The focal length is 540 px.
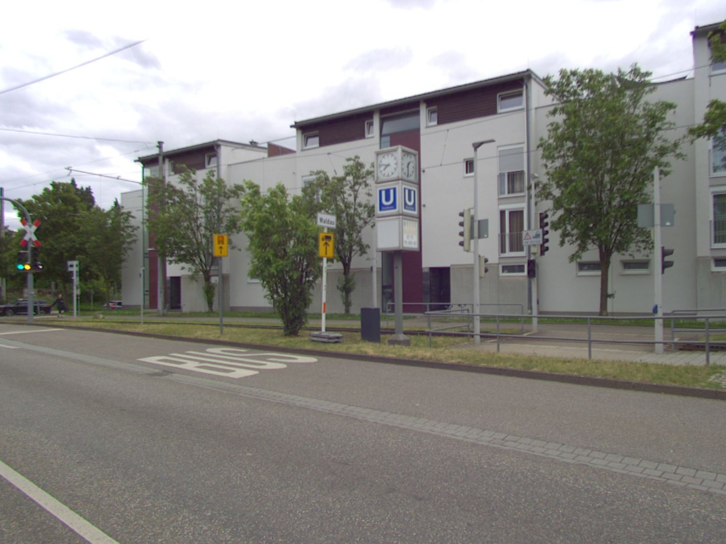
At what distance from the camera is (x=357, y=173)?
2696cm

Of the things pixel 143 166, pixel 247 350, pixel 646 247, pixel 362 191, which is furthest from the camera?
pixel 143 166

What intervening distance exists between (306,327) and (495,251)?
13.1m

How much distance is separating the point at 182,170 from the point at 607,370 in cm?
3094

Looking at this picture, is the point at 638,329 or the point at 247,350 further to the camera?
the point at 638,329

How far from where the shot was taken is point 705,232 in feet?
66.7

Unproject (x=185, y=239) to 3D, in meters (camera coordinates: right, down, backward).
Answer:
(-10.63, -1.88, -32.48)

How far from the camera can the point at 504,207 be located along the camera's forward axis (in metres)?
24.9

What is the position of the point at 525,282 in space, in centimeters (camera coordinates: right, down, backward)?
(739, 46, -2420)

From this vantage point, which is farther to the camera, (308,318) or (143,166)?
(143,166)

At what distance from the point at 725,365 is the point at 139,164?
1560 inches

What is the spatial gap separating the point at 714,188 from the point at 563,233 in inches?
240

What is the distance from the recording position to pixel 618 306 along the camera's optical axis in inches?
887

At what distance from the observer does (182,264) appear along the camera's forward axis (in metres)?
33.3

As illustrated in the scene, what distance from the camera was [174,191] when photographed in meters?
33.1

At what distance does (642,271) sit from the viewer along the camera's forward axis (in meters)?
22.1

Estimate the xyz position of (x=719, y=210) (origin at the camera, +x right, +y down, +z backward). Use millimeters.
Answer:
(13849, -2328, -20481)

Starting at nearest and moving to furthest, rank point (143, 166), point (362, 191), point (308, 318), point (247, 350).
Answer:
1. point (247, 350)
2. point (308, 318)
3. point (362, 191)
4. point (143, 166)

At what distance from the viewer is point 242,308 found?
34.8 m

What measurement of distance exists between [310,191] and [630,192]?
15367 millimetres

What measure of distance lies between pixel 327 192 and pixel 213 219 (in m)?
10.7

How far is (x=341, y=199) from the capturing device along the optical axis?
30.0 meters

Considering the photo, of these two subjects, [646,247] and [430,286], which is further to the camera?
[430,286]
